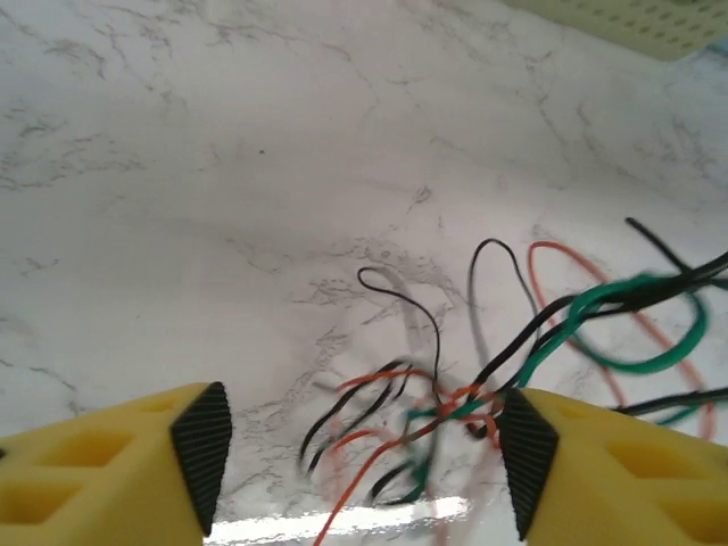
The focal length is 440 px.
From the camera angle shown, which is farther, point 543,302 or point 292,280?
point 543,302

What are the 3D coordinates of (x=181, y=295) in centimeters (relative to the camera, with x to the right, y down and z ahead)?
(-8.6, 1.1, 21.2)

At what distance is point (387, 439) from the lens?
239 mm

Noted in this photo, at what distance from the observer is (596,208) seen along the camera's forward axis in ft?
1.03

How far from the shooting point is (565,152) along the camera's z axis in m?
0.31

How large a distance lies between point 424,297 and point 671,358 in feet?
0.67

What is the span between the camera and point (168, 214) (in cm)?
21.4

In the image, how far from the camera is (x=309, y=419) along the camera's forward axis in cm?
22.6

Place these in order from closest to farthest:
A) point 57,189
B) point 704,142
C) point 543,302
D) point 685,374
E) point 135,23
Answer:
point 57,189 < point 135,23 < point 543,302 < point 685,374 < point 704,142

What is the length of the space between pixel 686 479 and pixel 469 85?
0.893 feet

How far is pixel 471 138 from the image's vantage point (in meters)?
0.28

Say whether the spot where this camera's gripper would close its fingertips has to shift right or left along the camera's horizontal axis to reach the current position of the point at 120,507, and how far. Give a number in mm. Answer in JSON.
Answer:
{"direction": "left", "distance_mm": 33}

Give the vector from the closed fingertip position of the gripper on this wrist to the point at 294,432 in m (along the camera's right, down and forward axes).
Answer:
(-0.035, 0.051, 0.127)

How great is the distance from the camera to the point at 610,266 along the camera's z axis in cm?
31.1

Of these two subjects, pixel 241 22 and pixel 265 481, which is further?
pixel 241 22

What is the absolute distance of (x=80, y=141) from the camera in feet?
0.67

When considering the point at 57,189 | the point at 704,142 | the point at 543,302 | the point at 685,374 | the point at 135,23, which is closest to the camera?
the point at 57,189

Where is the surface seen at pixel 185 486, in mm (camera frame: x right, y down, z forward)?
(-31, 38, 78)

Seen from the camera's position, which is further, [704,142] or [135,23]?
[704,142]

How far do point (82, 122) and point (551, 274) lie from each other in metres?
0.28

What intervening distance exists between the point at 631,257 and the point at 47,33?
37.6 centimetres

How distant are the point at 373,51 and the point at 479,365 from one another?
198 mm

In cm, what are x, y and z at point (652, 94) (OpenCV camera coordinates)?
(23.1, -14.1, 34.9)

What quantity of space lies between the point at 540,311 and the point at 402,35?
19.4cm

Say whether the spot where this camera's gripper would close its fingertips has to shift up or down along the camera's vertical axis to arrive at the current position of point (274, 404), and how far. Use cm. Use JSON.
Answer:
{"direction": "down", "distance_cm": 3.6}

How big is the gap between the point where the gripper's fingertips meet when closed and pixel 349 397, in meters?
0.14

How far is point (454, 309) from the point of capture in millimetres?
263
